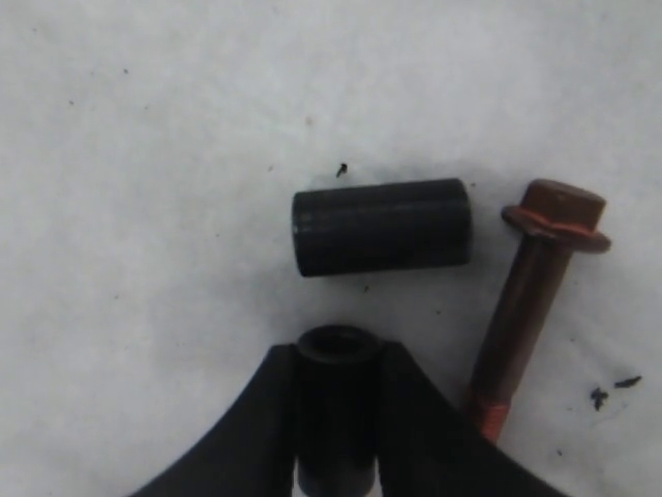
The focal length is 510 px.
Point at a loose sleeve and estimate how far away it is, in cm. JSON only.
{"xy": [382, 227], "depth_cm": 9.9}
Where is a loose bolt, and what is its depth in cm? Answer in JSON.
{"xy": [533, 300], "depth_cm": 10.4}
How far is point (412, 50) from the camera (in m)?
0.10
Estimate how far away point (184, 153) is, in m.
0.11
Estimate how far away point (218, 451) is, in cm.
6.9
